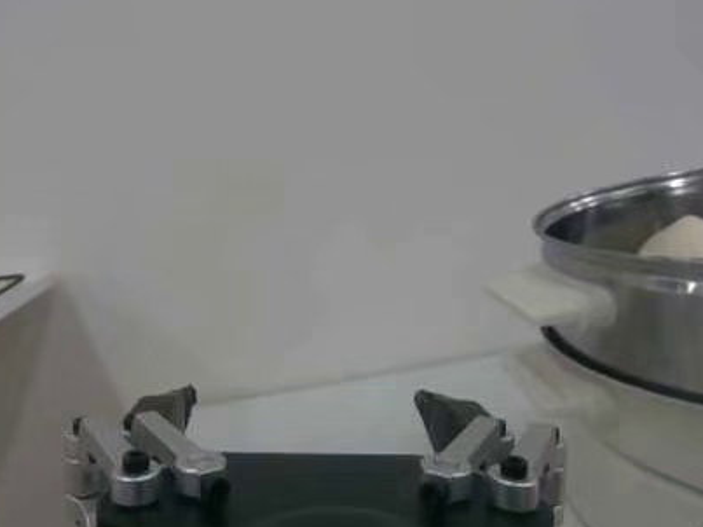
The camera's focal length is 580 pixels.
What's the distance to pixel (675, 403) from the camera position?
308 mm
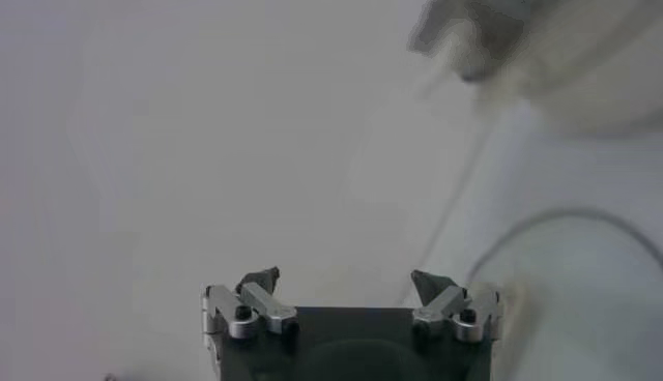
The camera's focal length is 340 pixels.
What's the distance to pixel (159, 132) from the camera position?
651 mm
